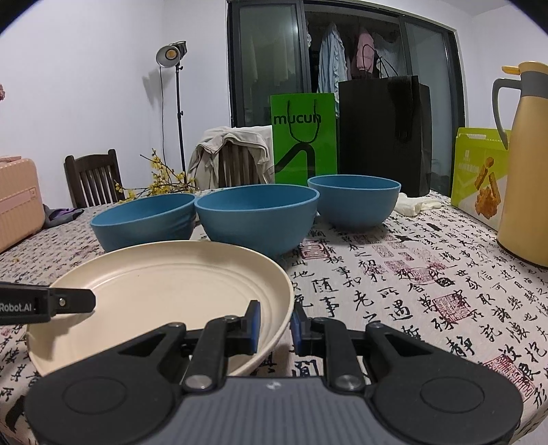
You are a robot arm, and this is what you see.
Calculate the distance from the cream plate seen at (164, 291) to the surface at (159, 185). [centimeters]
57.7 cm.
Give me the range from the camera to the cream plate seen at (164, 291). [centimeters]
19.2 cm.
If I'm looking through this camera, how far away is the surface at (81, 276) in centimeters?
17.3 cm.
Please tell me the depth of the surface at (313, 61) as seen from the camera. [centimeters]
230.1 cm.
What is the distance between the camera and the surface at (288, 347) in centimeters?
16.4 cm.
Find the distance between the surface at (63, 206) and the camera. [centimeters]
81.7 cm.
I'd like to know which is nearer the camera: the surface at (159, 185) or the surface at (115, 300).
The surface at (115, 300).
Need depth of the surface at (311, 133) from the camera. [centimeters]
62.3 cm.
